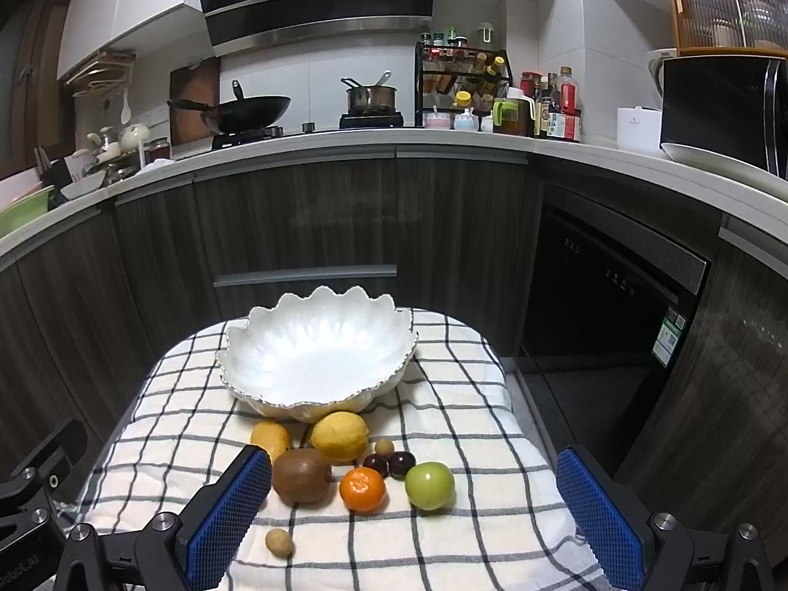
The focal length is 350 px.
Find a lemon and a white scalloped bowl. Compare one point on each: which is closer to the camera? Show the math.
Lemon: at (340, 434), depth ≈ 34.9 cm
White scalloped bowl: at (309, 358), depth ≈ 52.4 cm
Compare the depths: 34.9 < 52.4
Closer: lemon
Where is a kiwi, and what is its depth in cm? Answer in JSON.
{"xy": [302, 473], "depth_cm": 30.6}
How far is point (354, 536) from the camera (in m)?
0.295
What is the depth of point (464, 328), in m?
0.610
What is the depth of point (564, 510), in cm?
30.9
